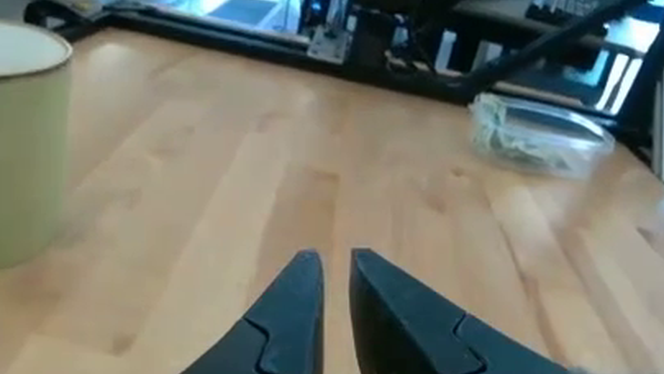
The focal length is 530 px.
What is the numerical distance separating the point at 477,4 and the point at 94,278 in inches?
45.25

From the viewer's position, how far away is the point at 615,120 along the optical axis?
0.78 meters

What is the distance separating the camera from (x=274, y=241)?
0.38m

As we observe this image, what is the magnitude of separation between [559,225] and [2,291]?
45.3 cm

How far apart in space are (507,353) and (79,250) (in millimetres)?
316

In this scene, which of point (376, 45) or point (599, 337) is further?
point (376, 45)

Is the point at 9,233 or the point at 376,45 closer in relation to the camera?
the point at 9,233

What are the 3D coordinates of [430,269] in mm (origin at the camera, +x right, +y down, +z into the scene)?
(71, 60, 397)

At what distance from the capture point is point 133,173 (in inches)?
16.49

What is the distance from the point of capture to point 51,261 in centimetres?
31.0

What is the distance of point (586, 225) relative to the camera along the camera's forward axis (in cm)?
52.0

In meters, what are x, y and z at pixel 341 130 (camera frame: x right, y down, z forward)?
(0.010, -0.063, 0.592)

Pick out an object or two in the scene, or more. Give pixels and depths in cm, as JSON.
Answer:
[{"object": "bin", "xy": [543, 133], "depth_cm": 61.1}]

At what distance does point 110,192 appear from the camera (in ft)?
1.27

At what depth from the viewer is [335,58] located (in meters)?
0.77

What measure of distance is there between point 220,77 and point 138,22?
194 millimetres

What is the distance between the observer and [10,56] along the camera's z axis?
0.29m

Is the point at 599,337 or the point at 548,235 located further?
the point at 548,235
